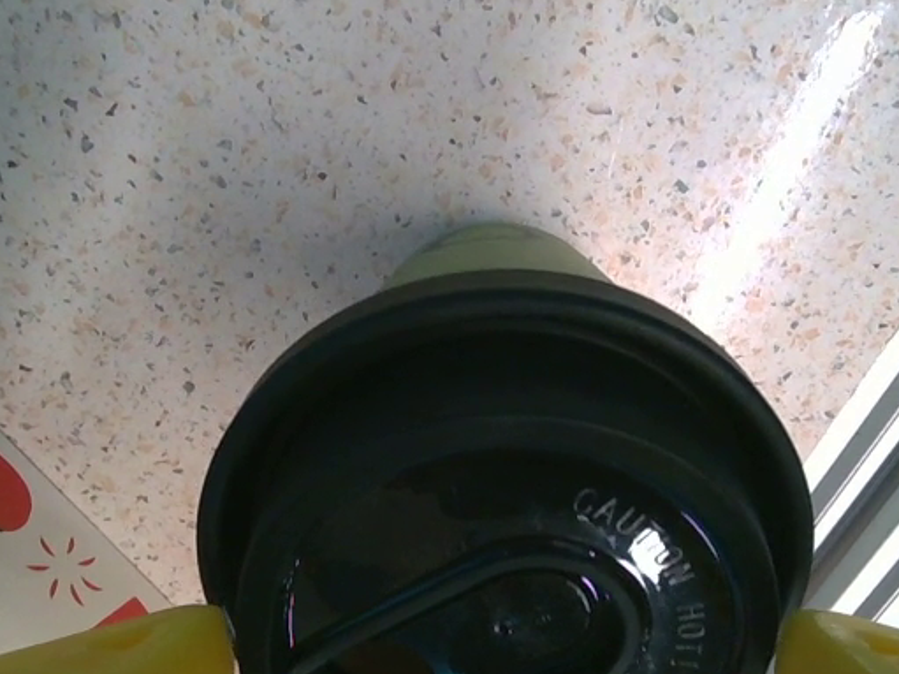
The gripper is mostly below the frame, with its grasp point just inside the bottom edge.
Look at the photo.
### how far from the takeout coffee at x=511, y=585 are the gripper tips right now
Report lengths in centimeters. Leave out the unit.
1.0

